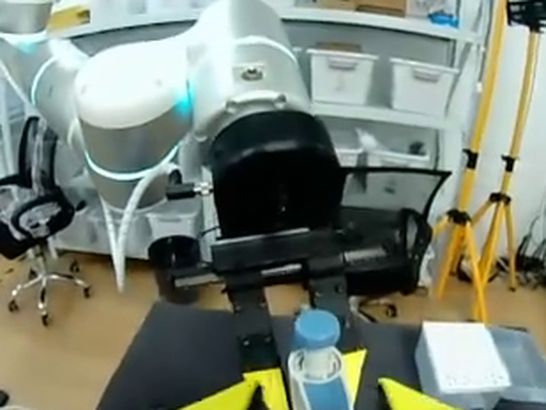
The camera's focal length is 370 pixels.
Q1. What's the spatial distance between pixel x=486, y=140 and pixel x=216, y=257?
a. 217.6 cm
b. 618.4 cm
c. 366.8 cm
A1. a

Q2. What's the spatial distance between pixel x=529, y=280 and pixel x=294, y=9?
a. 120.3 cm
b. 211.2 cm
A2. b

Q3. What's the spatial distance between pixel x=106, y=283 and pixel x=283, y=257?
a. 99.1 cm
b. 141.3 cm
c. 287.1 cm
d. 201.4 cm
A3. d

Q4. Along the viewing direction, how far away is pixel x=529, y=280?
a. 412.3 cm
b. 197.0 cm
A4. b

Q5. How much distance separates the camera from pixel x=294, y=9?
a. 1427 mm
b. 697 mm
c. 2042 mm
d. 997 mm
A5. a

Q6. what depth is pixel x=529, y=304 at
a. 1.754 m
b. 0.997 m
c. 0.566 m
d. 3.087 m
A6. a

